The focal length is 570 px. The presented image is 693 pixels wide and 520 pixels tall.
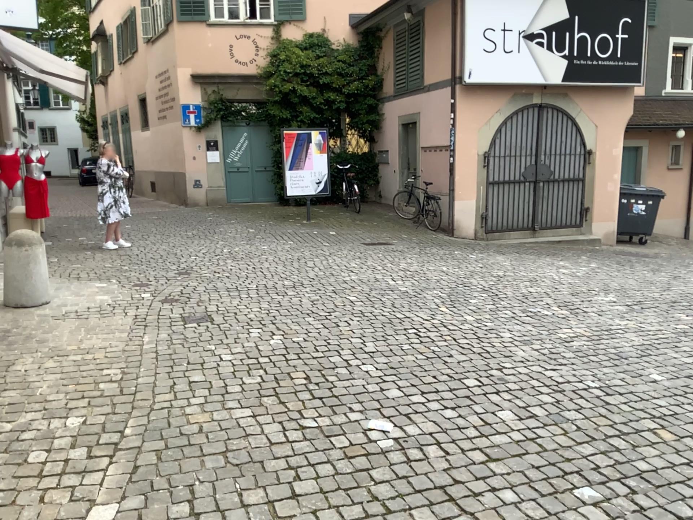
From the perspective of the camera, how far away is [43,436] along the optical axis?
2.90 meters

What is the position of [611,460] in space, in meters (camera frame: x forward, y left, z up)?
(2.88, -1.36, -1.00)

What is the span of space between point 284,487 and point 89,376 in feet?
5.81

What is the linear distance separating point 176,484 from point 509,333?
319 cm

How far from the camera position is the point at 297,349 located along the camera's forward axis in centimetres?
431

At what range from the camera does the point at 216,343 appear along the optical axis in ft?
14.3

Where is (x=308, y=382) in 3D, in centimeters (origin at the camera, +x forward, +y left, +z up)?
(370, 21, -78)

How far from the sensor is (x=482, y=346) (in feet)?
14.8

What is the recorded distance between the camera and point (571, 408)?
136 inches

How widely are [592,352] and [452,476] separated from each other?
2333 millimetres

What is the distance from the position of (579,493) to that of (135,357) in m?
2.91

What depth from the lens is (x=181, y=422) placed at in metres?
3.09

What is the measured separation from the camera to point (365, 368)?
13.0 feet

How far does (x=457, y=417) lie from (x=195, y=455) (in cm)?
146

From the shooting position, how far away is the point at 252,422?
312 centimetres

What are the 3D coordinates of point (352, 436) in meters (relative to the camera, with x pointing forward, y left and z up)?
(3.02, -0.06, -0.92)

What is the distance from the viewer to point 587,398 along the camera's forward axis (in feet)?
11.9
